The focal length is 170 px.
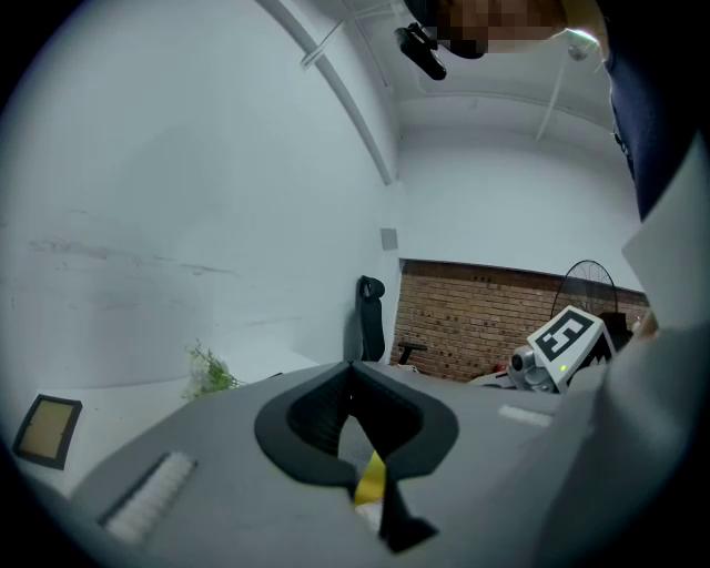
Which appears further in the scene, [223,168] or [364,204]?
[364,204]

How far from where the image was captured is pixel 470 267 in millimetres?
1407

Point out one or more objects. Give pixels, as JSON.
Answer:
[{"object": "yellow packet", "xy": [368, 476]}]

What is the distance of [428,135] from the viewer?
1.540 metres

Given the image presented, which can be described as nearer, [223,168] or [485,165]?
[223,168]

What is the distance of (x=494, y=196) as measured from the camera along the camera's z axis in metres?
1.225

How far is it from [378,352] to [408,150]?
220.1cm

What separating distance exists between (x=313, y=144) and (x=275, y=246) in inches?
19.30

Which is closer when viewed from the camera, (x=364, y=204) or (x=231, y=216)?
(x=231, y=216)

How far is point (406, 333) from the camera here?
161.3 centimetres

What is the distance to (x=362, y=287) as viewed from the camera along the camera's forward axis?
1.167 meters

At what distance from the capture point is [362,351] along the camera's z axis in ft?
4.592

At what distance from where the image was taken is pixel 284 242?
56.6cm

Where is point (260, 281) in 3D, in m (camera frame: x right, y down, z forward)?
(-0.296, -0.003, 0.496)

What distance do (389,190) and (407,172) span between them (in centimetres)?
40.3

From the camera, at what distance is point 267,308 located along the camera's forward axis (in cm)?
53.4

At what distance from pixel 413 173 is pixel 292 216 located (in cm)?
164.4

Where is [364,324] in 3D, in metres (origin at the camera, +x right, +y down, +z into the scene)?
(0.071, 0.256, 0.990)
